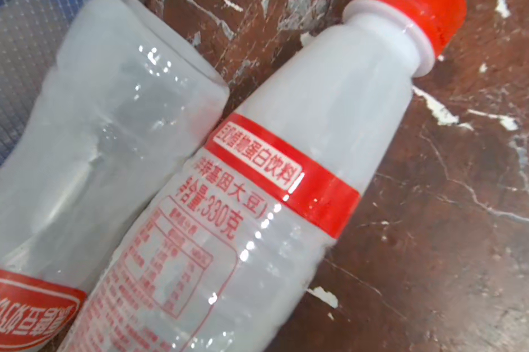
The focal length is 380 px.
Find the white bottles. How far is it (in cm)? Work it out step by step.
Location: (260, 226)
Opposite edges: (158, 193), (301, 298)
Span in pixels = √((301 − 158)² + (298 − 193)²) = 177 px
Actual span ≈ 4.9 cm
Distance = focal length × actual span ÷ span in pixels = 380 × 4.9 ÷ 177 = 10.5 cm
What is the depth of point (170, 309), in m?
0.098
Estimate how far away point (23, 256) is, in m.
0.119
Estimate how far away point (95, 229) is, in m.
0.120
